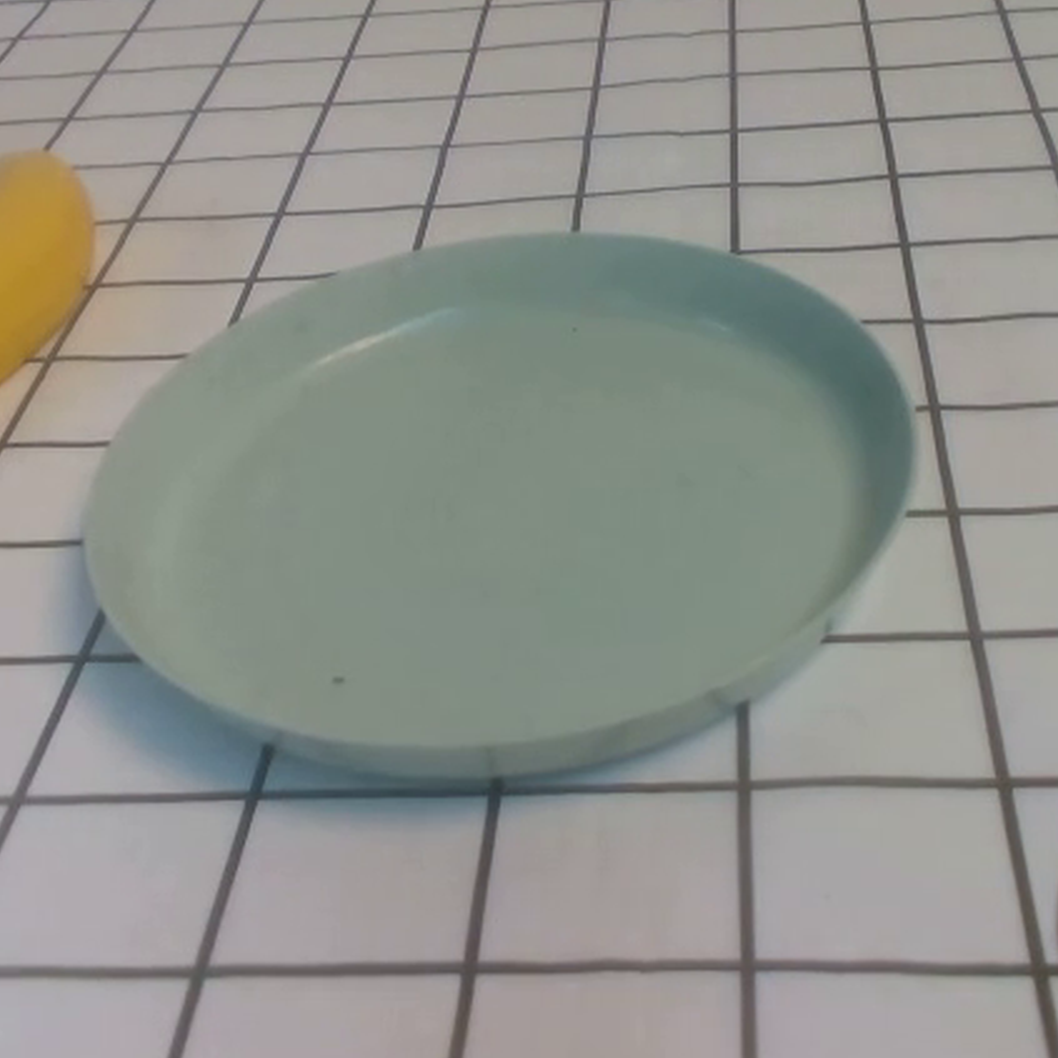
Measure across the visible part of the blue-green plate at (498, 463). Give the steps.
Actual span ≈ 18.5 cm
Opposite edges: (88, 506), (904, 506)
Span in the image = 904 - 88 = 816 px
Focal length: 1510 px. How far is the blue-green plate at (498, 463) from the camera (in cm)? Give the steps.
Distance from the camera = focal length · actual span / span in the image = 1510 · 18.5 / 816 = 34.2 cm
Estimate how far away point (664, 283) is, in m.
0.413
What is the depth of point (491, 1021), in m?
0.265
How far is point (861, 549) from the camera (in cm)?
33.5
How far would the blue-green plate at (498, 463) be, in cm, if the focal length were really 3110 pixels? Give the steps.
Distance from the camera = focal length · actual span / span in the image = 3110 · 18.5 / 816 = 70.5 cm
